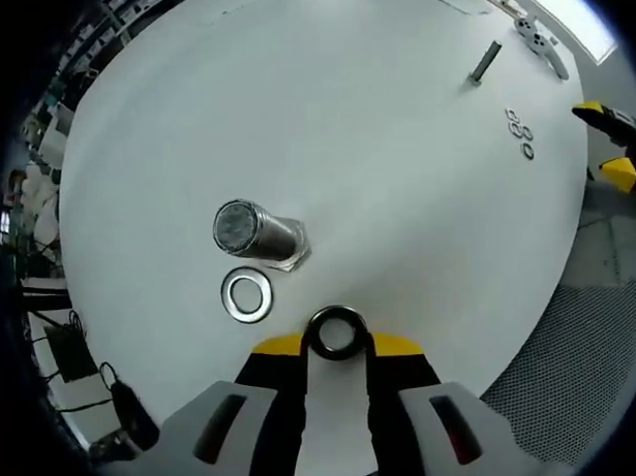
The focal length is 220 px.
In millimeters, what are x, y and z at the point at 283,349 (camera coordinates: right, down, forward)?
(-16, 49, 87)

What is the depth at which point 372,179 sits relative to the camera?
13.8 cm

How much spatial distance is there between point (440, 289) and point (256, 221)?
0.120 meters

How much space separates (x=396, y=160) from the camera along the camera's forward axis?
13.8 cm

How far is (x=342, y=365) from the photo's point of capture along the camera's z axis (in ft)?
0.413

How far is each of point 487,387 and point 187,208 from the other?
11.30 inches

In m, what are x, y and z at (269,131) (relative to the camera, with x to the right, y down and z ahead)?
(-0.038, -0.081, 0.150)

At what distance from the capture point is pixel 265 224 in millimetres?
75

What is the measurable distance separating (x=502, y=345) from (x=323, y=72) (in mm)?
276

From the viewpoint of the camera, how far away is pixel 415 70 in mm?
146

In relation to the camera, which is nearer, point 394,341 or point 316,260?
point 394,341

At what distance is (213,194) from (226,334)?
102 mm

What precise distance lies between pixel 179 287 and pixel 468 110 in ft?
0.940

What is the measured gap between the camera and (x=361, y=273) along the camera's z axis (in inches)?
5.19

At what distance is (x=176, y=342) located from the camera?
0.459 feet

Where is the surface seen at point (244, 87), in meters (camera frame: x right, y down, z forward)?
(-0.071, -0.140, 0.161)

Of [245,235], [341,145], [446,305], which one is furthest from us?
[341,145]

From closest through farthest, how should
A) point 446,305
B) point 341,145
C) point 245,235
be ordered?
point 245,235 → point 446,305 → point 341,145

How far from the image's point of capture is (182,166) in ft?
0.514

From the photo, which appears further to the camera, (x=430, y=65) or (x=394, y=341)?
(x=430, y=65)

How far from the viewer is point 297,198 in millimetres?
142

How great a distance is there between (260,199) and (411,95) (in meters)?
0.149

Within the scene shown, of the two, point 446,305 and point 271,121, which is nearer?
point 446,305
